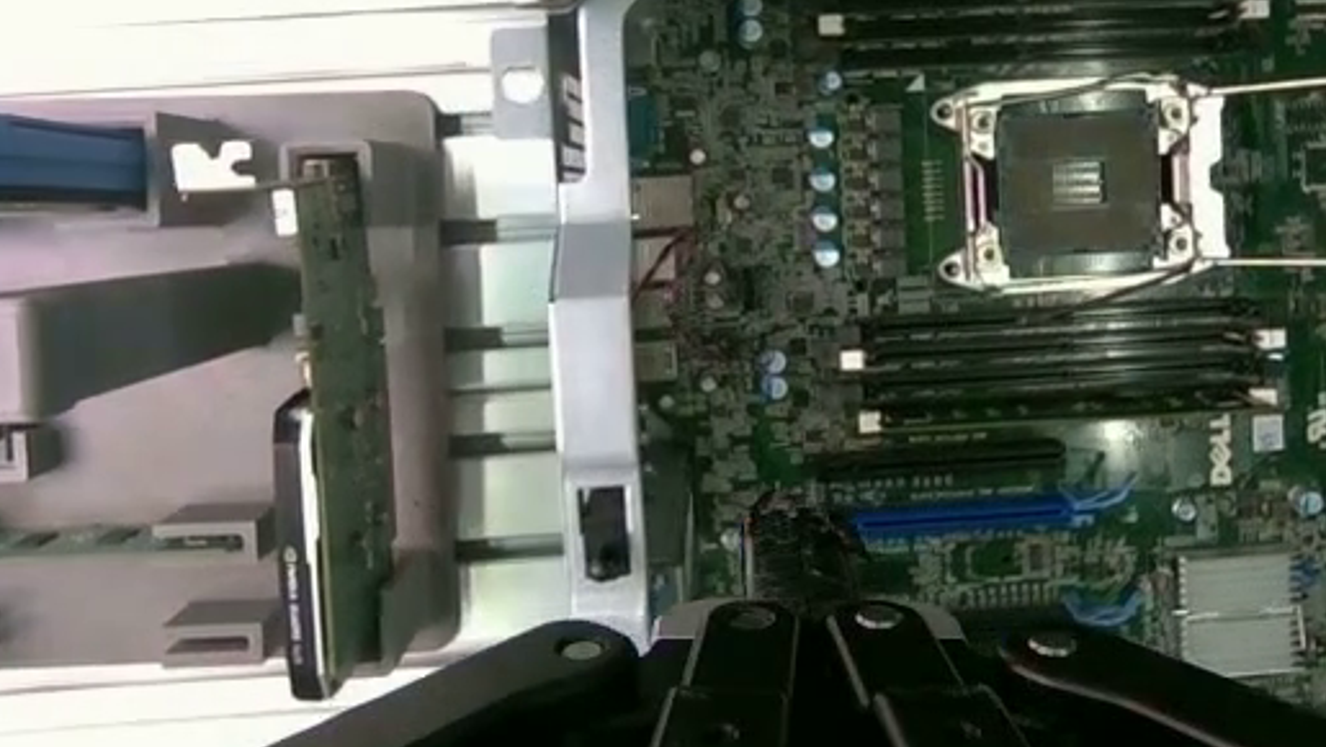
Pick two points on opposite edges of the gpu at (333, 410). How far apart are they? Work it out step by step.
True size ≈ 16.7 cm
Opposite edges: (333, 153), (333, 694)
Size in pixels = 694 − 153 = 541 px
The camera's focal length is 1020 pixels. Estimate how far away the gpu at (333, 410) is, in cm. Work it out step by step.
Depth = focal length × true size / size in pixels = 1020 × 16.7 / 541 = 31.5 cm
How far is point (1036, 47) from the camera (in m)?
0.358
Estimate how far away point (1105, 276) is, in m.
0.362
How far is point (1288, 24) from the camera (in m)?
0.362
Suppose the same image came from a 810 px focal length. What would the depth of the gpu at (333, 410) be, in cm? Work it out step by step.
Depth = focal length × true size / size in pixels = 810 × 16.7 / 541 = 25.0 cm
